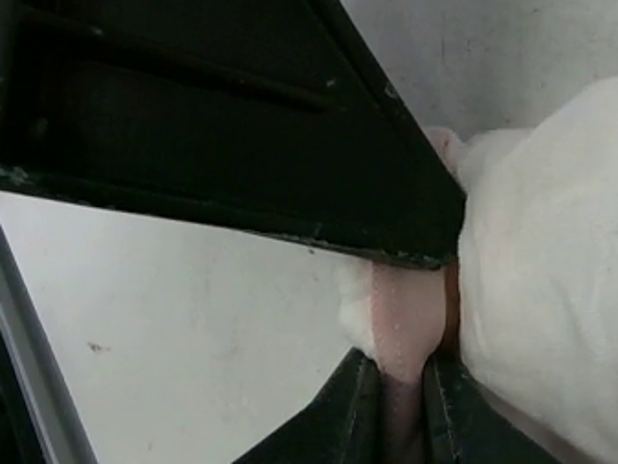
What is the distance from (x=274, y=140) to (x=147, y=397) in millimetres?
186

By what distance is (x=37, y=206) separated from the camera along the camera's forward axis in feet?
1.413

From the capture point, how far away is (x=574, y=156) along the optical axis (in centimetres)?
11.8

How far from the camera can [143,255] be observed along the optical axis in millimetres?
295

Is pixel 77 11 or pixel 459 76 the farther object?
pixel 459 76

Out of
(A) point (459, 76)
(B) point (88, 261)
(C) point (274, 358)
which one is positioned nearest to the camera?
(A) point (459, 76)

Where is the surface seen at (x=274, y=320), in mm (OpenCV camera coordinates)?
(-10, 26, 211)

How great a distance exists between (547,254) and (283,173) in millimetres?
46

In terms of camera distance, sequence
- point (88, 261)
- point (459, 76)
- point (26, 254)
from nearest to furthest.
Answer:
point (459, 76)
point (88, 261)
point (26, 254)

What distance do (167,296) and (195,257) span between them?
0.083 ft

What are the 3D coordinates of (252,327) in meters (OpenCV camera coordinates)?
(-0.017, 0.029, 0.221)

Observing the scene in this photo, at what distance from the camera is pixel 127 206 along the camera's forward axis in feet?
0.368

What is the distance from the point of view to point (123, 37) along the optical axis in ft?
0.365

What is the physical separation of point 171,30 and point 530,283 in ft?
0.232

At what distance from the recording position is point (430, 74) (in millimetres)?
165

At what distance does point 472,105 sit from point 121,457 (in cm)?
21.7

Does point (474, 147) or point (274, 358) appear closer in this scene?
point (474, 147)

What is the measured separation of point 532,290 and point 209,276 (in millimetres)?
146

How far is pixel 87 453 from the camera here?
0.335 m

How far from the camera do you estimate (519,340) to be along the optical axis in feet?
0.394

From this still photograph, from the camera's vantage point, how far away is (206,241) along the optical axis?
252 mm

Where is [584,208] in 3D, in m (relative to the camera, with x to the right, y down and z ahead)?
(0.045, -0.004, 0.114)

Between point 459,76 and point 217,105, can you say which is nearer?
point 217,105
